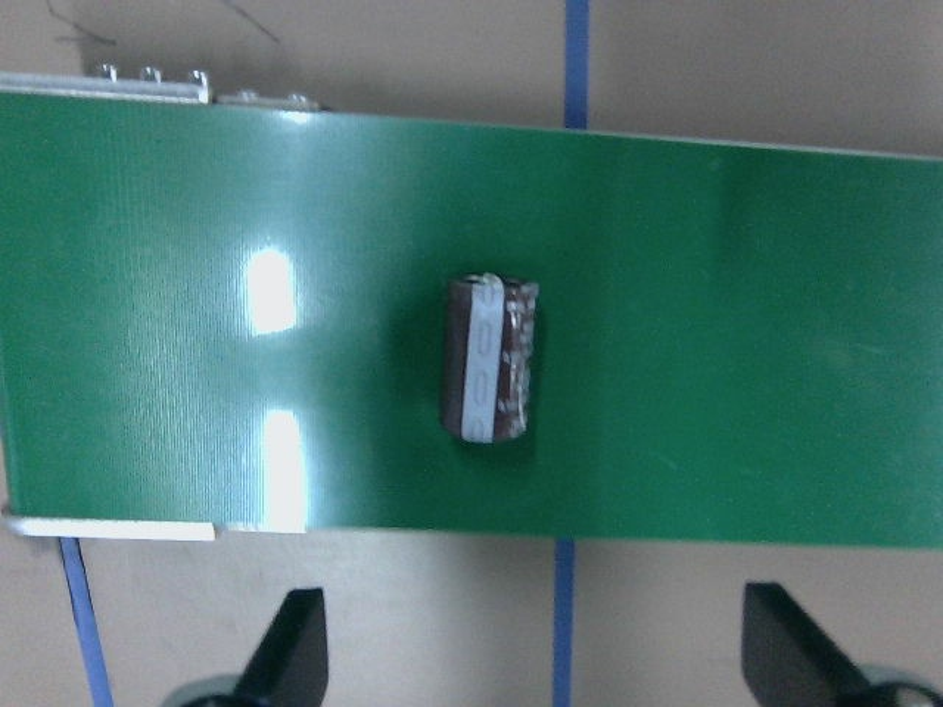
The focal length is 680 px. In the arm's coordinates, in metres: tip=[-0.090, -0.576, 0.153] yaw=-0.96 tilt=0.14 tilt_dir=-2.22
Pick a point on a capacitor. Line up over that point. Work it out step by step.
Capacitor: pixel (489, 320)
Spot straight below the gripper: (498, 453)
Offset right in the image ≈ -0.003 m
Offset up in the image ≈ 0.051 m
Image right, in the arm's axes = (cos(yaw), sin(yaw)) = (cos(-0.96), sin(-0.96)) = (0.574, -0.819)
Image up, in the arm's axes = (-sin(yaw), cos(yaw)) = (0.819, 0.574)
Move = offset right × image right + offset up × image up = -0.003 × (0.574, -0.819) + 0.051 × (0.819, 0.574) = (0.040, 0.032) m
Goal = tip + move = (-0.090, -0.576) + (0.040, 0.032) = (-0.050, -0.544) m
Length of the move = √(0.040² + 0.032²) = 0.051 m
Already lined up (within 0.02 m)? 0.051 ≥ 0.02, so no
